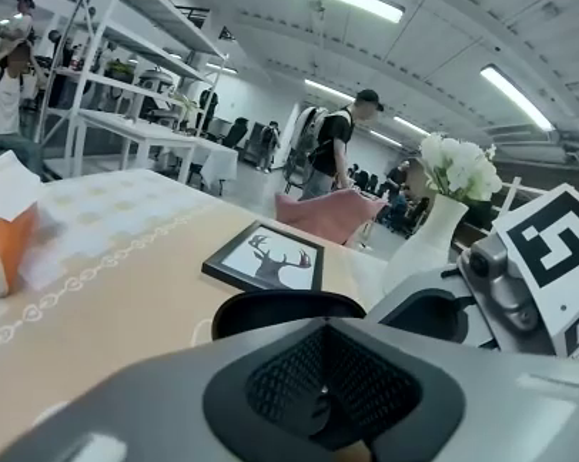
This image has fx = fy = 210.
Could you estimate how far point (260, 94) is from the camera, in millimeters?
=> 4609 millimeters
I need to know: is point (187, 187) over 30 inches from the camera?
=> no
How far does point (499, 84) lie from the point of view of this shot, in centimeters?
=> 131 centimeters
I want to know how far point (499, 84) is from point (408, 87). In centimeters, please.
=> 184 centimeters
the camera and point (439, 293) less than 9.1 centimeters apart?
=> no
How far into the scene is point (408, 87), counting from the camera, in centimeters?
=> 288 centimeters
